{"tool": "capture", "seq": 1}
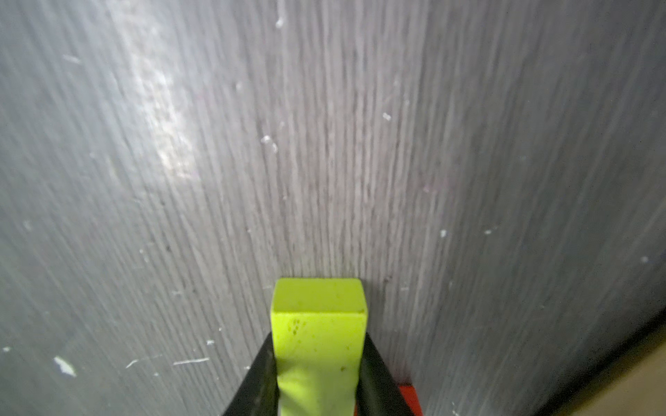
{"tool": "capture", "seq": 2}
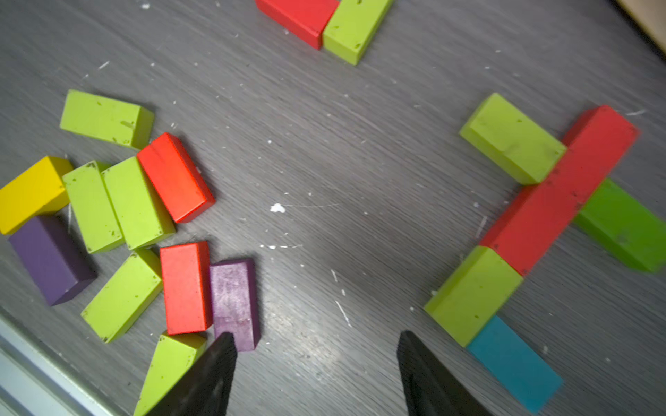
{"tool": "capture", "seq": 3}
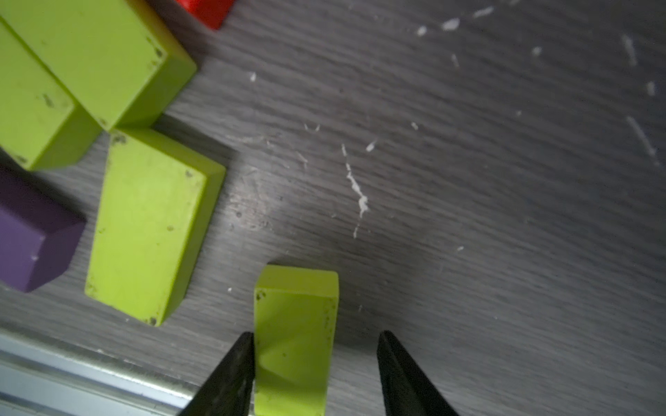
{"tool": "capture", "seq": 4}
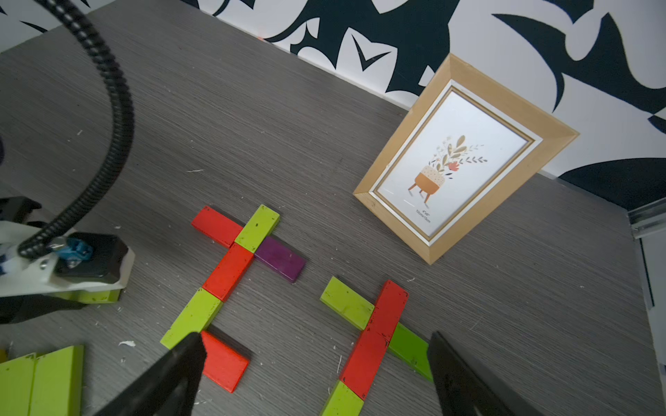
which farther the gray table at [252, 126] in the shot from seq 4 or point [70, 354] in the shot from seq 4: the gray table at [252, 126] in the shot from seq 4
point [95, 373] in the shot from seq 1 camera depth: 104 millimeters
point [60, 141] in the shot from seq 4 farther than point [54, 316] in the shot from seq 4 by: 106 millimeters
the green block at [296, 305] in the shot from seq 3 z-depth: 79 millimeters
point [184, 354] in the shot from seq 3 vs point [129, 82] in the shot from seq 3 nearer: point [129, 82] in the shot from seq 3
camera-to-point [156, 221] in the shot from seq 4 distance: 312 millimeters
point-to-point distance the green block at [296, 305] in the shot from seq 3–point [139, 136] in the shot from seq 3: 69 millimeters
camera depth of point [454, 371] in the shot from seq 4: 78 millimeters
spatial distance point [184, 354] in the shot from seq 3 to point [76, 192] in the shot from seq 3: 78 millimeters
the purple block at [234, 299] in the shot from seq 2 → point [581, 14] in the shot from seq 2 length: 311 millimeters
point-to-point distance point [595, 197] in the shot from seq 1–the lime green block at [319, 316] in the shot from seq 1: 89 millimeters
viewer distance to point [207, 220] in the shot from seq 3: 85 millimeters
